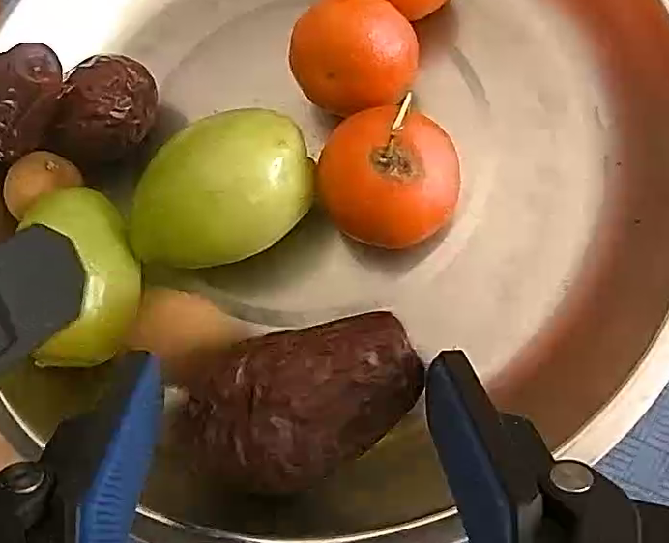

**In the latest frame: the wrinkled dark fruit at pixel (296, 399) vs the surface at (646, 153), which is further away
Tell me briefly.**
That's the surface at (646, 153).

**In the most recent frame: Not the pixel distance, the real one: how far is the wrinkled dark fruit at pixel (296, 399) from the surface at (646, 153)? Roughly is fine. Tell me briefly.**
About 11cm.

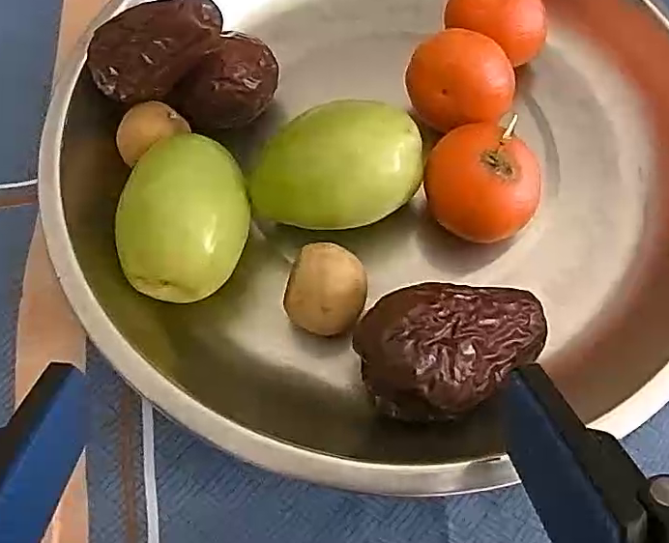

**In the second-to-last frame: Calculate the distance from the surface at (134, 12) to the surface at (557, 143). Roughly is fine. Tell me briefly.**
Around 15cm.

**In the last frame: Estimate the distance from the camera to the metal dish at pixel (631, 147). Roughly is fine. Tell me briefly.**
19cm from the camera.

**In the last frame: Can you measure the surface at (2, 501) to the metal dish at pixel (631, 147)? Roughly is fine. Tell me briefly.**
~21cm

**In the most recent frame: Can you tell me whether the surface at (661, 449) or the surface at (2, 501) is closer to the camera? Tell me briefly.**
The surface at (2, 501), it seems.

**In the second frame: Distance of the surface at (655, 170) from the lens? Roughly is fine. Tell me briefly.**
Roughly 18cm.

